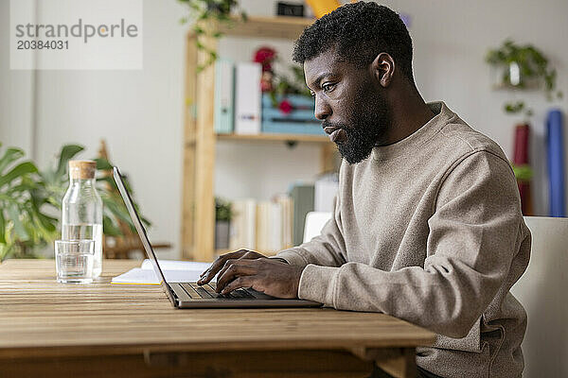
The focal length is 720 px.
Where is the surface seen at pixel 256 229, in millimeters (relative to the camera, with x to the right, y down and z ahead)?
(-128, 184, 3270)

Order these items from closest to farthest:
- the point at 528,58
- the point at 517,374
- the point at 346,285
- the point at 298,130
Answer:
the point at 346,285 < the point at 517,374 < the point at 298,130 < the point at 528,58

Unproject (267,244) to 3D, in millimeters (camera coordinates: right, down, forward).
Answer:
(-76, 253, 3271)

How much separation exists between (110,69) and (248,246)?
1136 millimetres

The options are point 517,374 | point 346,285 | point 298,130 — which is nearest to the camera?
point 346,285

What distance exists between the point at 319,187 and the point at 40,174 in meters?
1.12

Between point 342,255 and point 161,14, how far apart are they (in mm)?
2412

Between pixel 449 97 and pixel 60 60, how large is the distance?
2.04 m

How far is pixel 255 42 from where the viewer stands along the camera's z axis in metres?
3.63

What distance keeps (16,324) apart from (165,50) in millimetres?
2890

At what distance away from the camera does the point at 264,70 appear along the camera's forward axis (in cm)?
328

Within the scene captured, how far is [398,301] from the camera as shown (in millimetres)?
982

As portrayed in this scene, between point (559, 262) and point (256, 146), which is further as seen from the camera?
point (256, 146)

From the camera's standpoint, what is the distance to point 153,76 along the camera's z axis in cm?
359

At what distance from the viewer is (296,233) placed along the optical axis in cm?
316

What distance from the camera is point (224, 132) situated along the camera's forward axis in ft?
10.2

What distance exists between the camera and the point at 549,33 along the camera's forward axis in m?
4.00

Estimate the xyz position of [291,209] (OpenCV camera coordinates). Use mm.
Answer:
(33, 93, 3279)

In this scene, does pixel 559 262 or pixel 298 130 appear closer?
pixel 559 262

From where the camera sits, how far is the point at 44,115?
3.47 m

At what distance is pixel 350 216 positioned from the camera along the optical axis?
151cm

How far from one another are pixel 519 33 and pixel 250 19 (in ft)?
5.55

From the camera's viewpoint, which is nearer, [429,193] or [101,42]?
[429,193]
